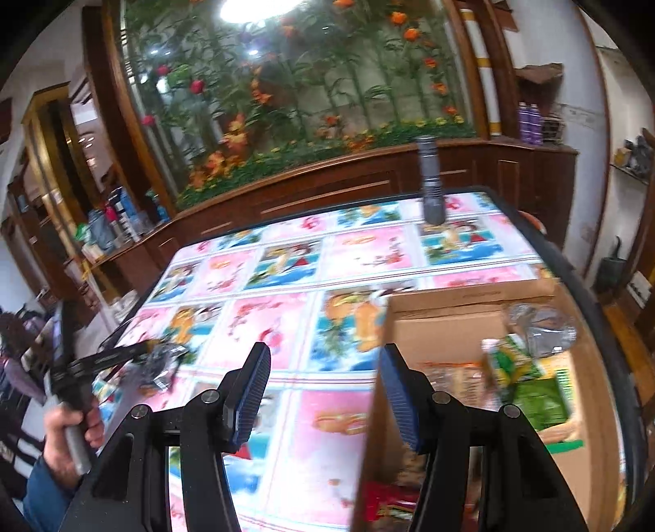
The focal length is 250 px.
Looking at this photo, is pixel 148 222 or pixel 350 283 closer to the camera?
pixel 350 283

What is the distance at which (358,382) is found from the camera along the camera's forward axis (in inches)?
8.89

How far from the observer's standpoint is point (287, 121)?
105.1cm

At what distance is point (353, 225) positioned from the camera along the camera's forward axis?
18.44 inches

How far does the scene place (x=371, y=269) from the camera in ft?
1.158

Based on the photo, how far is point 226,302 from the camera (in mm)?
392

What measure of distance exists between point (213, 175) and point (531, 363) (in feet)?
4.755

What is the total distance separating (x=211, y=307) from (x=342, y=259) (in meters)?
0.232

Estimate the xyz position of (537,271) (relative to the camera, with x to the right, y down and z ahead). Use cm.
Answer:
(28.9, -1.5, 24.7)

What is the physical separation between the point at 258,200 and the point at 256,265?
0.883 meters

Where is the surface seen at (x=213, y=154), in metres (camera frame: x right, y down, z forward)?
(-0.583, -0.685, 1.123)

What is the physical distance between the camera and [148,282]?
1.412m

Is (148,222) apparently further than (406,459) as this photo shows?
Yes

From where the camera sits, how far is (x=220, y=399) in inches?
2.88

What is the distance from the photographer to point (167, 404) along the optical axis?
254 millimetres

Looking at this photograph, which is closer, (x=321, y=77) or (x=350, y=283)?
(x=350, y=283)

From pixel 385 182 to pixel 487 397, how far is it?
3.808 ft

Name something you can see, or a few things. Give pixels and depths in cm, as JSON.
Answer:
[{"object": "cardboard box", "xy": [442, 323], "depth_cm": 24.4}]
